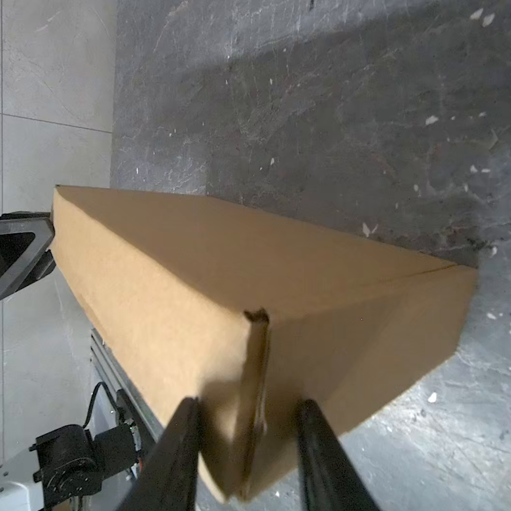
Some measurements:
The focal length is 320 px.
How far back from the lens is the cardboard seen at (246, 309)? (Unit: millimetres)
82 millimetres
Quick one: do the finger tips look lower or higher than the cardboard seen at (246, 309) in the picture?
Lower
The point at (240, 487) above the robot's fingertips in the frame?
No
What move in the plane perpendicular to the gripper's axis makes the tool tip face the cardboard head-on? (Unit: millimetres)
Left 2 millimetres, up 34 millimetres
